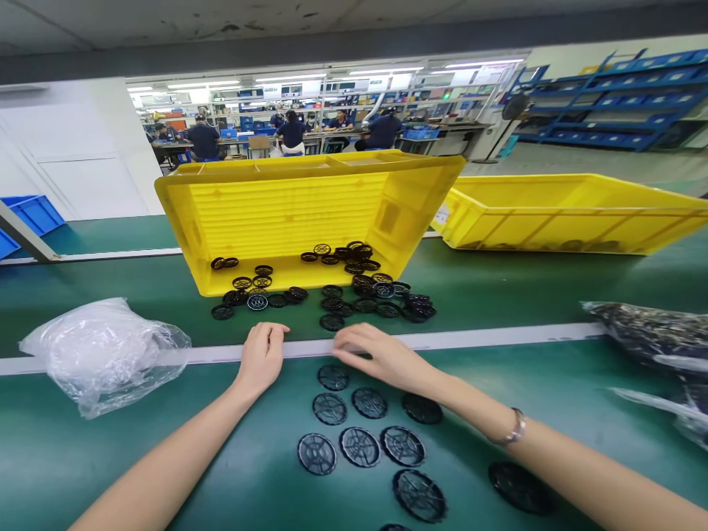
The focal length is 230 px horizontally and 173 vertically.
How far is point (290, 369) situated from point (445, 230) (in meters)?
0.744

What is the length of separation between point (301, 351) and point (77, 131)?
6.496ft

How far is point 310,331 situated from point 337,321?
6.2 centimetres

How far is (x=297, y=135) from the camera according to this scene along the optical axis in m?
3.499

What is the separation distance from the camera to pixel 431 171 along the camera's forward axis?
0.483 meters

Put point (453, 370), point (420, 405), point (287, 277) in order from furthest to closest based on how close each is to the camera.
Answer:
point (287, 277) → point (453, 370) → point (420, 405)

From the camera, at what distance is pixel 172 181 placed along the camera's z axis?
265 millimetres

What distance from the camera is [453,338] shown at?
524 millimetres

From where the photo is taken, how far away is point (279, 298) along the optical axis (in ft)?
1.636

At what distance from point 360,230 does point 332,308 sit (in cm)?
30.0

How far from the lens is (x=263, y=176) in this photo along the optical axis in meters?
0.323

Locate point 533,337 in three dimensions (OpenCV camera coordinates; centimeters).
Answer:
(29.7, 17.4, 58.8)

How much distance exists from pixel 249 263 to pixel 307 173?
358 millimetres

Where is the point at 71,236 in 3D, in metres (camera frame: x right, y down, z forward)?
(-1.219, -0.178, 0.651)

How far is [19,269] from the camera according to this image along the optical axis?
403 mm

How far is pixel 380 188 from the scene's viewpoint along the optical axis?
1.947ft

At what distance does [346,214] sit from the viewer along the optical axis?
0.621 meters

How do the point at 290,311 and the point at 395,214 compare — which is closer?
the point at 290,311

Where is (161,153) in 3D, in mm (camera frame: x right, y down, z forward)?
(-3358, -2823, 3305)

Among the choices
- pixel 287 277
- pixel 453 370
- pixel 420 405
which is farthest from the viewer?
pixel 287 277

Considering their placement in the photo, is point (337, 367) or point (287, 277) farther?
point (287, 277)

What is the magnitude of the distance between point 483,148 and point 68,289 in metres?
6.917
